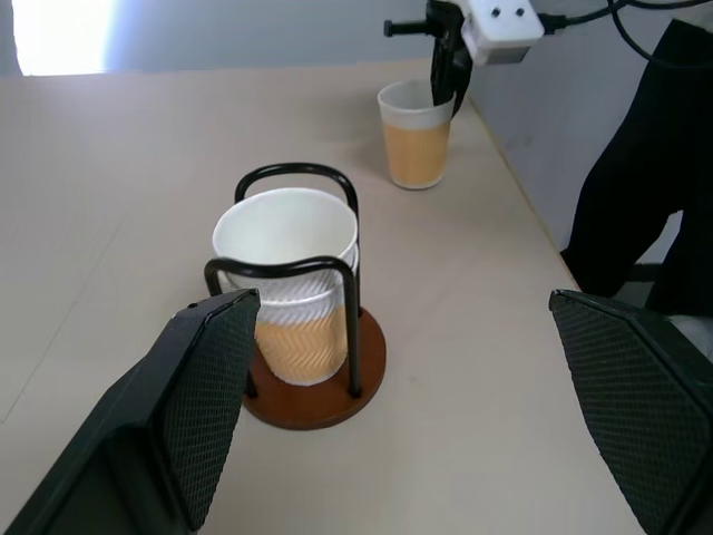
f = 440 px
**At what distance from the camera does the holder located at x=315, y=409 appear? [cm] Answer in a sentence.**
The estimated depth of the holder located at x=315, y=409 from the camera is 25.8 cm.

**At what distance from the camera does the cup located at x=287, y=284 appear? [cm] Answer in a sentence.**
The estimated depth of the cup located at x=287, y=284 from the camera is 20.0 cm.

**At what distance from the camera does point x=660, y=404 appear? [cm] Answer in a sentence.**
The estimated depth of point x=660, y=404 from the camera is 6.7 cm.

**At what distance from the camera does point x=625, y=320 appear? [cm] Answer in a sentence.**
The estimated depth of point x=625, y=320 from the camera is 7.7 cm.

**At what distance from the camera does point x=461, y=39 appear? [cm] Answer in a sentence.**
The estimated depth of point x=461, y=39 from the camera is 32.3 cm.

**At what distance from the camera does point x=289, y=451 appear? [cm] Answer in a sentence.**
The estimated depth of point x=289, y=451 from the camera is 25.7 cm.

